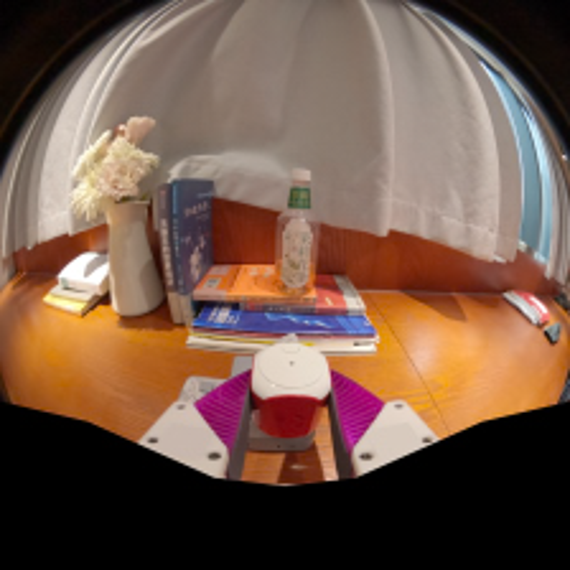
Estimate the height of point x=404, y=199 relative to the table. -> Its height is 23.2 centimeters.
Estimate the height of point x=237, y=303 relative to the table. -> Its height is 3.0 centimeters.
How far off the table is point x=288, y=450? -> Its height is 0.0 centimeters.
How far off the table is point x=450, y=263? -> It's 9.0 centimeters up.
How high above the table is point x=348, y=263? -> It's 6.5 centimeters up.
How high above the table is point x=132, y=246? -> It's 13.4 centimeters up.
